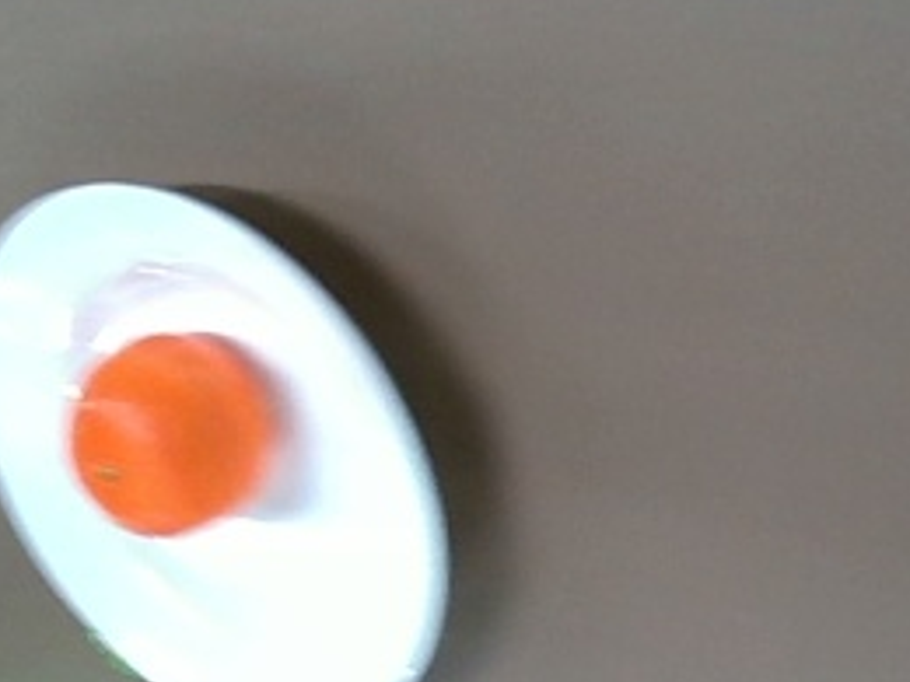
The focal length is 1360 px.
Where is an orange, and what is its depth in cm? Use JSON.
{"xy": [176, 424], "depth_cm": 46.0}
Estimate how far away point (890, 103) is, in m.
0.34
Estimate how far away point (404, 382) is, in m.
0.47
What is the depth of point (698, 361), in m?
0.41
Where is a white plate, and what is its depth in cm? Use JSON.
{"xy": [285, 617], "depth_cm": 53.0}
